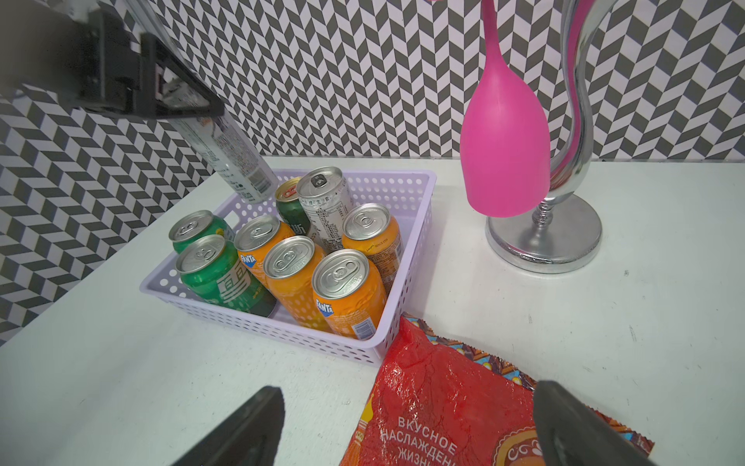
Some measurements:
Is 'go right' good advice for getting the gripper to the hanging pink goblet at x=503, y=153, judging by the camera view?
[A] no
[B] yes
[B]
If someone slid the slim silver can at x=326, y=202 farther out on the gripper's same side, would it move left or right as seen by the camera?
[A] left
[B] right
[A]
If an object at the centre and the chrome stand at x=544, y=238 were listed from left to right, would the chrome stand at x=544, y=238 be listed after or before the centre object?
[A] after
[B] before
[A]
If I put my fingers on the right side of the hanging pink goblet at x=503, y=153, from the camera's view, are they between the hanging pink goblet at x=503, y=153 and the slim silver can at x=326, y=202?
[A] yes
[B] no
[B]
